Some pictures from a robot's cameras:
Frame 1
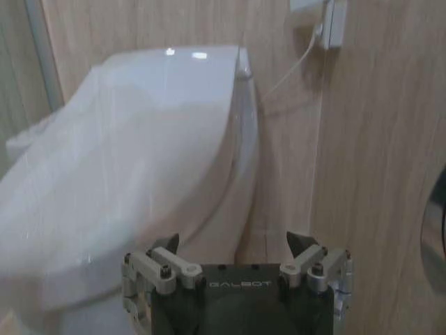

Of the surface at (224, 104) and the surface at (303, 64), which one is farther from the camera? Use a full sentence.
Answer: Between the surface at (303, 64) and the surface at (224, 104), the more distant from the lens is the surface at (303, 64).
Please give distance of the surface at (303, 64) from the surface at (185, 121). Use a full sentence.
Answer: The estimated distance from the surface at (185, 121) to the surface at (303, 64) is 52.5 cm.
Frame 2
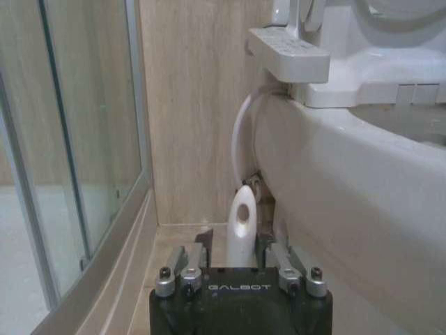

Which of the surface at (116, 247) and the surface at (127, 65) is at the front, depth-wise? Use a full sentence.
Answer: Measured from the camera, the closer of the surface at (116, 247) and the surface at (127, 65) is the surface at (116, 247).
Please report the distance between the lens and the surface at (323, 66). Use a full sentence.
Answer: The camera's distance to the surface at (323, 66) comes out to 26.2 cm.
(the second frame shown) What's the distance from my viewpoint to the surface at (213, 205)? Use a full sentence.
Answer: Along the camera's viewing axis, the surface at (213, 205) is 81.1 cm out.
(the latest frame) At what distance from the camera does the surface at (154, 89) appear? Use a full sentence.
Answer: The estimated depth of the surface at (154, 89) from the camera is 67.2 cm.
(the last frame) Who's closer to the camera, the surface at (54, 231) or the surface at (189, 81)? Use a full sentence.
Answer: Comparing how far the surface at (54, 231) and the surface at (189, 81) are from the camera, the nearer is the surface at (54, 231).
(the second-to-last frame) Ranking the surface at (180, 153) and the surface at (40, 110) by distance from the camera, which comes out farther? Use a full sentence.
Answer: Between the surface at (180, 153) and the surface at (40, 110), the object deeper in the scene is the surface at (40, 110).
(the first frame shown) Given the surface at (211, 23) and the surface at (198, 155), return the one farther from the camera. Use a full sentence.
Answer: Out of the surface at (211, 23) and the surface at (198, 155), the one further from the camera is the surface at (211, 23).
